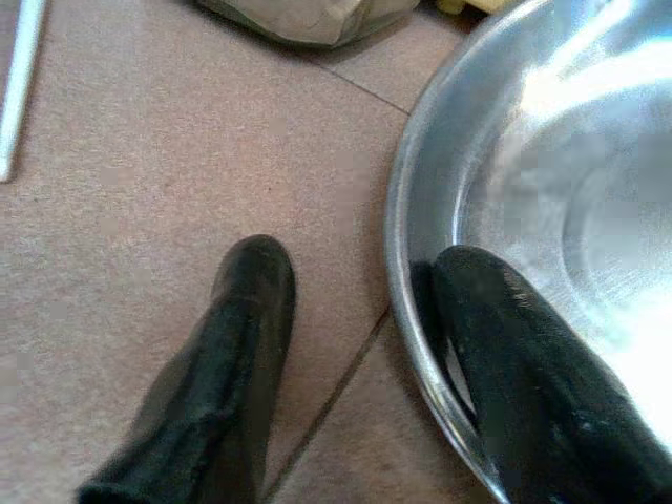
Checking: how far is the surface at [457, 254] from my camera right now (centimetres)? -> 9.8 cm from the camera.
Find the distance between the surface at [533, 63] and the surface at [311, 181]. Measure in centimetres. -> approx 7.9 cm
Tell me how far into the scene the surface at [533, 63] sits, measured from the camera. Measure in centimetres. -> It's roughly 13.1 cm from the lens.
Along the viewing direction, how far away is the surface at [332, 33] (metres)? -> It's roughly 0.163 m from the lens.
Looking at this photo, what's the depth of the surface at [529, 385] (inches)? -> Estimated at 2.4 in.
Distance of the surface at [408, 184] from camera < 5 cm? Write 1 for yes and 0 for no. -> 0
